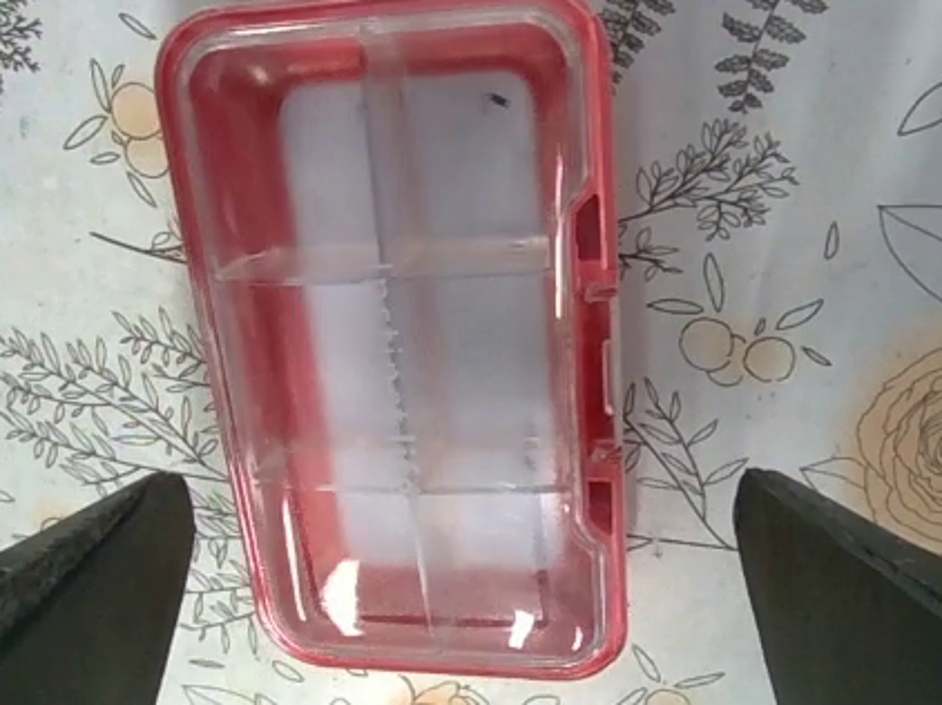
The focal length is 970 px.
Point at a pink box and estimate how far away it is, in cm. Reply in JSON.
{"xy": [393, 324], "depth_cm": 16.6}
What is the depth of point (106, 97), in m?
0.167
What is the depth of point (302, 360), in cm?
17.1
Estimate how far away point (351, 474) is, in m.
0.178
